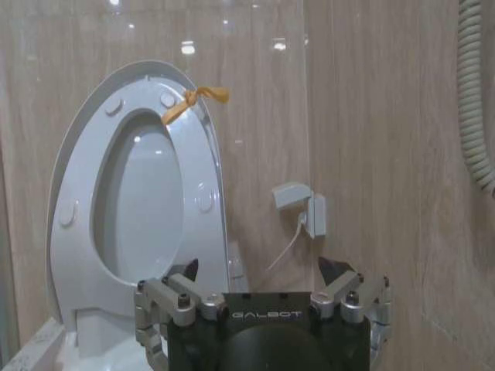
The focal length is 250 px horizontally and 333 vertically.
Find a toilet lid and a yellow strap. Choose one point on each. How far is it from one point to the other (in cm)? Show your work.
Toilet lid: at (136, 188), depth ≈ 59.6 cm
Yellow strap: at (217, 93), depth ≈ 58.9 cm
Gap in the image plane ≈ 26.1 cm
Depth gap = 59.6 - 58.9 = 0.7 cm
Total distance = √(gap in the image plane² + depth gap²) = √(26.1² + 0.7²) = 26.1 cm
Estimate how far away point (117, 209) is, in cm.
58.3
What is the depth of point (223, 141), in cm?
84.3
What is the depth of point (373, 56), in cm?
47.5
